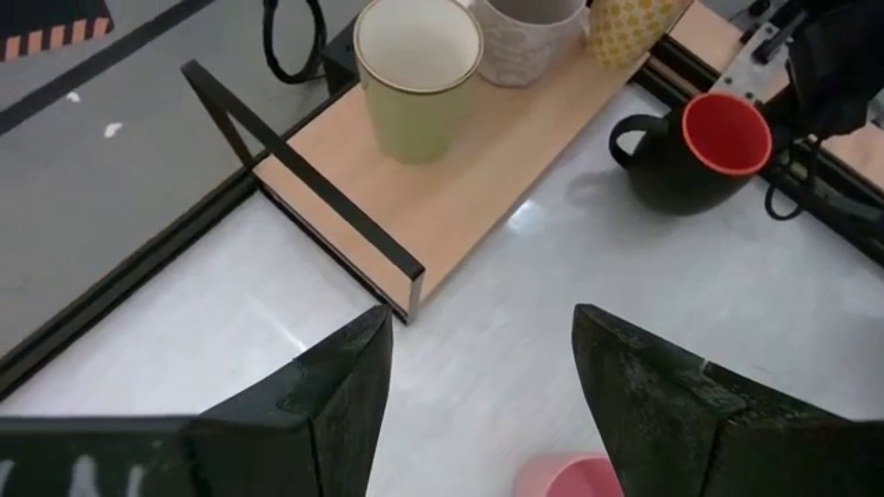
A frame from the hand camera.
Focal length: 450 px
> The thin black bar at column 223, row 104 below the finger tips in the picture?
No.
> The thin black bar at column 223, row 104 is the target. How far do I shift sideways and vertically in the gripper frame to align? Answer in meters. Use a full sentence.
The sideways and vertical offset from the gripper's axis to the thin black bar at column 223, row 104 is 0.149 meters to the left and 0.048 meters up.
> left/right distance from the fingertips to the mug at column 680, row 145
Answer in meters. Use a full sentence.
To be in line with the mug at column 680, row 145, the fingertips should slide 0.200 meters to the right.
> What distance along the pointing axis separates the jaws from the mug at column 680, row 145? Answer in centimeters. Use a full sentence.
Along the gripper's pointing direction, the mug at column 680, row 145 lies ahead of the fingertips by 31.4 centimeters.
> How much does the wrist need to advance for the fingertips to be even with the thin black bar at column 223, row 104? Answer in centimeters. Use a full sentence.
The fingertips would draw level with the thin black bar at column 223, row 104 after a forward move of 19.3 centimeters.
